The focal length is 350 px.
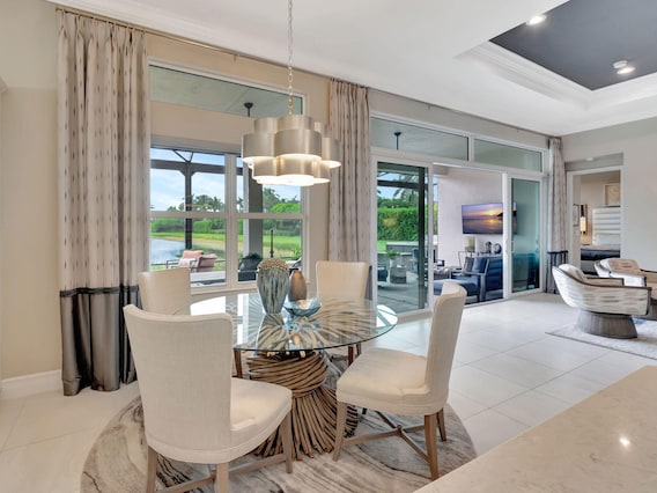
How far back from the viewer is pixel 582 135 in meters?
6.77

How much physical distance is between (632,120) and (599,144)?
21.5 inches

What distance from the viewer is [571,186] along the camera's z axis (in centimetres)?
715

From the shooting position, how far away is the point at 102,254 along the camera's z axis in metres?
2.73

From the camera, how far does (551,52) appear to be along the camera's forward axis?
4180 millimetres

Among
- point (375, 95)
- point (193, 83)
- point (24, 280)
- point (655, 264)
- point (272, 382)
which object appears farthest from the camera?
point (655, 264)

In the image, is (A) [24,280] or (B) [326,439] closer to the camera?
(B) [326,439]

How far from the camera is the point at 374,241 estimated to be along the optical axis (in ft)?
15.2

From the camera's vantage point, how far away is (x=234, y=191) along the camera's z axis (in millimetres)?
3577

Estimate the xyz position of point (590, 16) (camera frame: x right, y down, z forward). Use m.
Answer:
(2.52, -2.21, 3.49)

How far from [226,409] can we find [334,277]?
197 centimetres

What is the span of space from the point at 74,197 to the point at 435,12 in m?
3.38

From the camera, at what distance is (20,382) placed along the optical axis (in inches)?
102

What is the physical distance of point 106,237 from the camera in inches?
108

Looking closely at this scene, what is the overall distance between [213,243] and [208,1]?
2.09 metres

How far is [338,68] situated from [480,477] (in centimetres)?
420

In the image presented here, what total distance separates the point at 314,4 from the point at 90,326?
3.20 m

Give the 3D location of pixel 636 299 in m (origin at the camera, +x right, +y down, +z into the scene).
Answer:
(3.36, 0.57, 3.98)

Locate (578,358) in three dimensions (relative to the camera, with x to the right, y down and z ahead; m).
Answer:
(2.45, 1.09, 3.55)

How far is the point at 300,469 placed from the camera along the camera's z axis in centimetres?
184

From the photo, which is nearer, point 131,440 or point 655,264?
point 131,440

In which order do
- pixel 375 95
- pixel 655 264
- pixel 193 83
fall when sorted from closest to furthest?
pixel 193 83, pixel 375 95, pixel 655 264

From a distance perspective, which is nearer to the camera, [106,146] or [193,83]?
[106,146]
